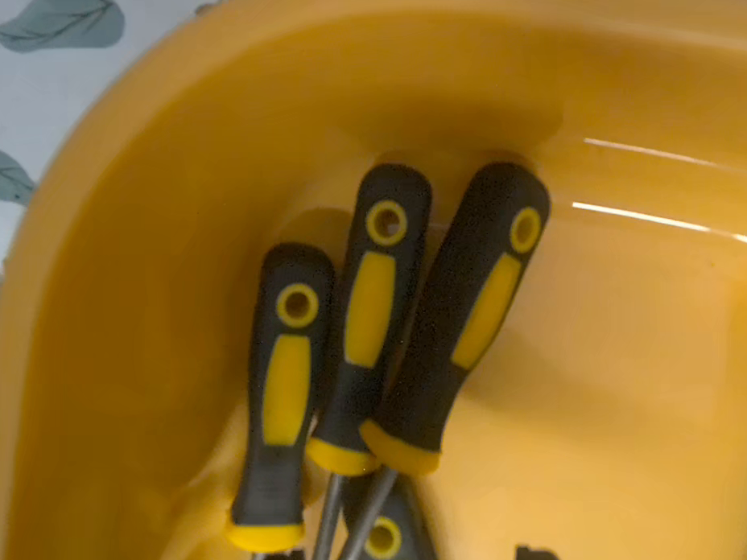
> Would you mind estimating how wide the handle at [501, 216] is, in millimeters? Just the number.
16
> How long is the handle at [501, 216] physically, in millimeters? Just the number.
60
